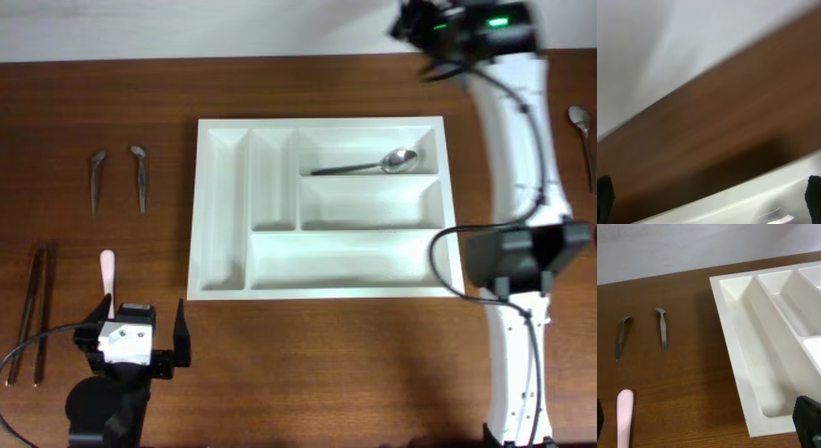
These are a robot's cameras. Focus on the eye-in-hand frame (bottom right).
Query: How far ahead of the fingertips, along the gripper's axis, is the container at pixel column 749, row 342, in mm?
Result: 228 millimetres from the fingertips.
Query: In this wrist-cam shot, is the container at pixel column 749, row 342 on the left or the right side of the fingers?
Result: I'd say right.
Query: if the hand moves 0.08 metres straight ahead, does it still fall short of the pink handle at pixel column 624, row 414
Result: yep
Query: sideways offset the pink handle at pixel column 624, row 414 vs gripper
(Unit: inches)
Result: Approximately 3.7 inches to the left.
